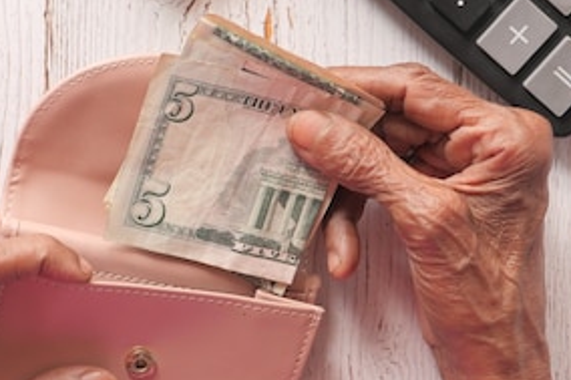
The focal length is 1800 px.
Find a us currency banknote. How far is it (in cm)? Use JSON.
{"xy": [228, 155], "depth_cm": 59.2}
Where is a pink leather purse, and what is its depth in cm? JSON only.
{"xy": [131, 328], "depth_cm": 60.0}
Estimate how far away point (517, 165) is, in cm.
58.3
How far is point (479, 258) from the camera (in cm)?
58.9
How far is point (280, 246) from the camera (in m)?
0.599
